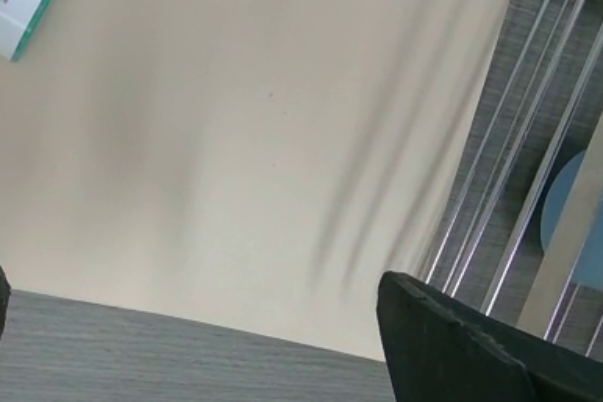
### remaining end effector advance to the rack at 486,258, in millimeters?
117 mm along the approach axis.

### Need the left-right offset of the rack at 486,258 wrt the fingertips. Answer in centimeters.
16.2 cm to the right, roughly.

